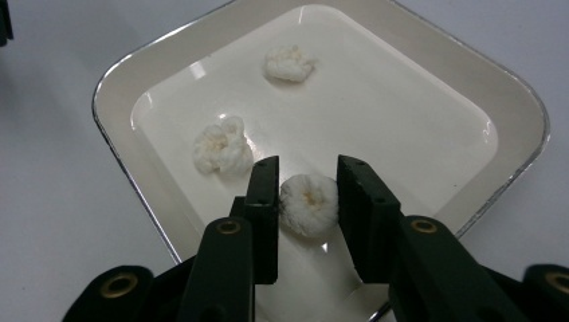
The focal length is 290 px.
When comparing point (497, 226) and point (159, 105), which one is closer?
point (497, 226)

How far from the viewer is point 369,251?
0.070m

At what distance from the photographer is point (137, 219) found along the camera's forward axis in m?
0.119

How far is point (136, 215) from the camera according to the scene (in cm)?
12.0

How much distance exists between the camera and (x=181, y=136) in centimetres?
13.5

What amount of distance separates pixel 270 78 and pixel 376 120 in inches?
2.23

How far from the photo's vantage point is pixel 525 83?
11.8 cm

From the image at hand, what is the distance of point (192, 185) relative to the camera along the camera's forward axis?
12.3 cm

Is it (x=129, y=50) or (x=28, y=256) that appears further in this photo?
(x=129, y=50)

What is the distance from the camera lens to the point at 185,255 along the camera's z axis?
103mm

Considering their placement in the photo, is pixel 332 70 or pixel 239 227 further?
pixel 332 70

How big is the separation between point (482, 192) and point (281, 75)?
0.314ft

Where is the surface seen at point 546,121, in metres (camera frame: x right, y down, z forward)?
(0.099, -0.015, 0.109)

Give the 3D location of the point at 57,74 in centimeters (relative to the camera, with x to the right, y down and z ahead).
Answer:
(-12.7, -4.8, 16.2)

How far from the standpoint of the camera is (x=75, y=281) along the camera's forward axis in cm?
10.8

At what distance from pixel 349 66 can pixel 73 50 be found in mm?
161

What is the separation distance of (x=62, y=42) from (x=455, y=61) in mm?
218

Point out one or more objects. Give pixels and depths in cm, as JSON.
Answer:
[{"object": "puff", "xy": [309, 201], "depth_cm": 8.8}, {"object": "tray", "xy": [114, 86], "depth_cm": 13.6}]
